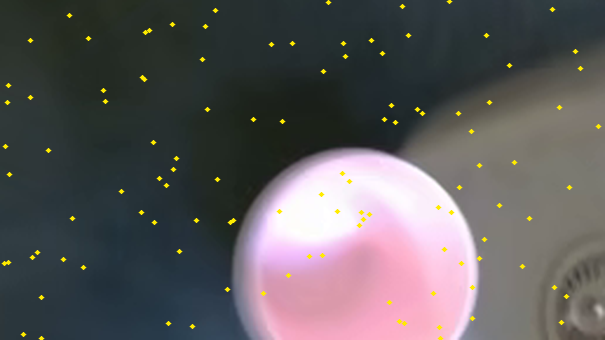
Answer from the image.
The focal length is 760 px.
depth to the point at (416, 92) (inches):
13
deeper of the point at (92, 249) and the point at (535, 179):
point at (535, 179)
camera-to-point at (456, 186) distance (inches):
13
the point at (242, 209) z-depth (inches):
12
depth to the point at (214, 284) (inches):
12
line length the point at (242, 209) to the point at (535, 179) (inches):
5
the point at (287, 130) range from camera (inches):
12
